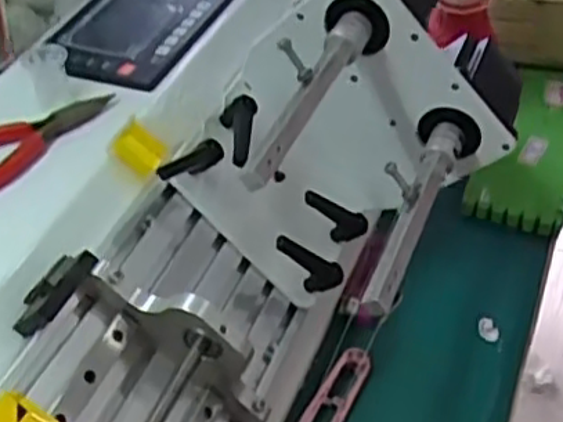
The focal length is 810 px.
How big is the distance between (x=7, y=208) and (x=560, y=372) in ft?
3.94

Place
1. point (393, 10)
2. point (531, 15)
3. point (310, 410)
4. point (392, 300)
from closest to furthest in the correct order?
1. point (392, 300)
2. point (393, 10)
3. point (310, 410)
4. point (531, 15)

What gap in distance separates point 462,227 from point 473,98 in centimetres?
16.1

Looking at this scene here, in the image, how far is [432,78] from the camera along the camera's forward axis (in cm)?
45.5

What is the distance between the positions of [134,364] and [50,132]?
0.484 ft

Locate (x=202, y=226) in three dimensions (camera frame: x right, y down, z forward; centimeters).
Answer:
(-4.5, 0.9, 46.0)

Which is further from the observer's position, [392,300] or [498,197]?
[498,197]

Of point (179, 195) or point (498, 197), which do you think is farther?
point (498, 197)

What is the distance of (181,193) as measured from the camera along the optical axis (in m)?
0.45

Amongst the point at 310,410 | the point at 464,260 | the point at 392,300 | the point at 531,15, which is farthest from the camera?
the point at 531,15

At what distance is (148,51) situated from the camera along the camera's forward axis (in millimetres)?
527

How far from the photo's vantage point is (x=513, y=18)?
0.71m

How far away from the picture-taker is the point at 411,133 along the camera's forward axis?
483 mm

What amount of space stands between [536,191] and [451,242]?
79 mm

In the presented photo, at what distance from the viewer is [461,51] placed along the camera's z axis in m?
0.51

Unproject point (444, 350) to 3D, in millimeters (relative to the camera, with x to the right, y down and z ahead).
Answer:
(104, 89, 515)

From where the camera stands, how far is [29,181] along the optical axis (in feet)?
1.48

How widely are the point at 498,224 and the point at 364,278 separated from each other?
10.7 cm

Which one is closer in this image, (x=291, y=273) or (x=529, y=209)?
(x=291, y=273)

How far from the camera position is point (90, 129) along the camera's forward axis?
0.47 m

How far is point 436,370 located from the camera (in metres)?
0.50

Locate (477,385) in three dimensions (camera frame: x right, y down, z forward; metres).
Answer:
(0.120, 0.107, 0.494)

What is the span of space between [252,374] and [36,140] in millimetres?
179
